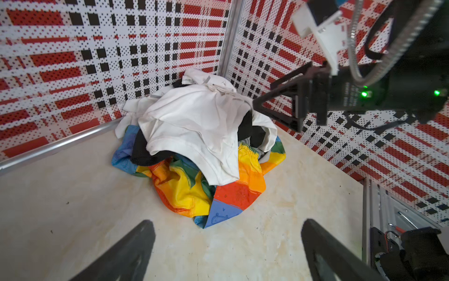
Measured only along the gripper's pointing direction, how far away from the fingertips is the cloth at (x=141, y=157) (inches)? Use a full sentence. In the gripper's forward direction, the gap from the tips to the cloth at (x=141, y=157) measures 8.9 inches.
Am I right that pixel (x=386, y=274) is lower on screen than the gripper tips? Yes.
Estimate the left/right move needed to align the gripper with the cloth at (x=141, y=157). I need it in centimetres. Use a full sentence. The TCP must translate sideways to align with the cloth at (x=141, y=157), by 18.2 centimetres left.
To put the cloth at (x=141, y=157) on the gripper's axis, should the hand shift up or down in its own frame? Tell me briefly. The gripper should go down.
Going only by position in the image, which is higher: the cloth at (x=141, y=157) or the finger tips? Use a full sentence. In the image, the cloth at (x=141, y=157) appears higher than the finger tips.
